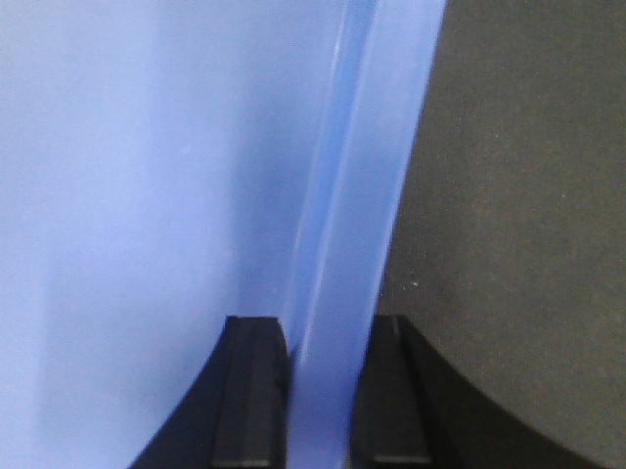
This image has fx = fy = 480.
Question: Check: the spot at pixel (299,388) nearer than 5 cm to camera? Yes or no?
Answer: No

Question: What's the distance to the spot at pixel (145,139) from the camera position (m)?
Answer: 0.159 m

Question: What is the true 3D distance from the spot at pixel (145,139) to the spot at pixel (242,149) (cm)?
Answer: 3.2 cm

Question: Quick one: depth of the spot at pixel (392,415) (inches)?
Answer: 3.1 in

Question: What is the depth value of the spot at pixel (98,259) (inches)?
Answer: 6.4 in

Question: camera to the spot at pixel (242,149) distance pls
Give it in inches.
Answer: 6.3 in

